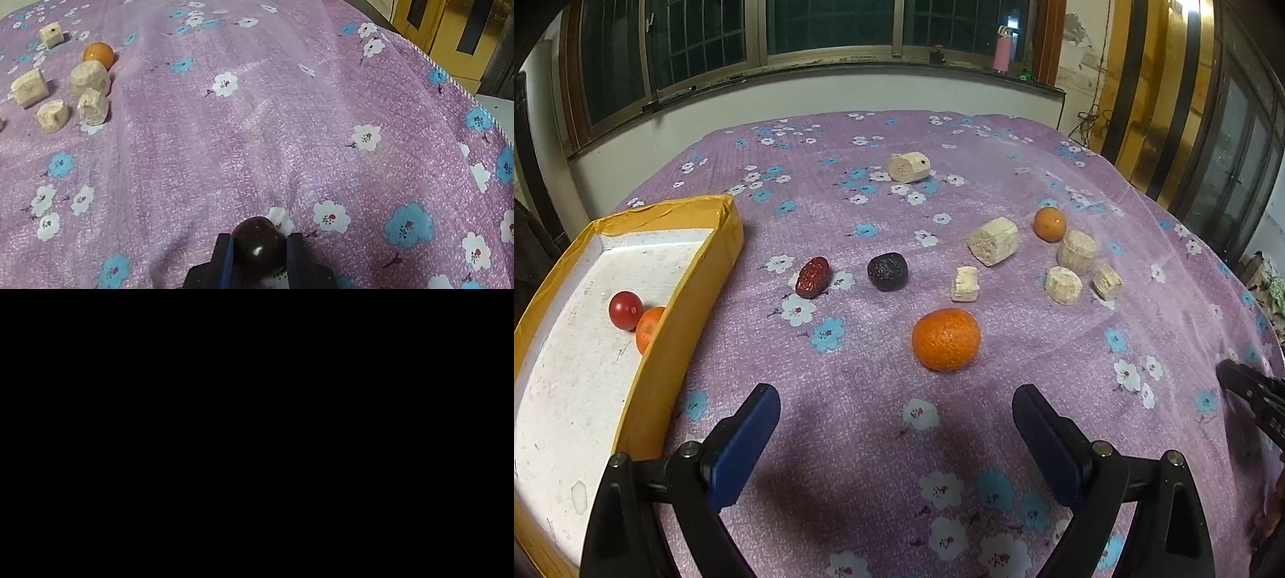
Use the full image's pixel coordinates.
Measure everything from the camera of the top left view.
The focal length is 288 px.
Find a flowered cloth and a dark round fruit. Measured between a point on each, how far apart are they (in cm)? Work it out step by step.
Flowered cloth: at (261, 97), depth ≈ 18.8 cm
Dark round fruit: at (259, 246), depth ≈ 11.3 cm
Gap across the image ≈ 7.9 cm
Depth gap = 18.8 − 11.3 = 7.5 cm
Total distance = √(gap across the image² + depth gap²) = √(7.9² + 7.5²) = 10.9 cm
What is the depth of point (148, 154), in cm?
16.6
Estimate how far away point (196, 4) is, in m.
0.311
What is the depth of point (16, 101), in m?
0.210
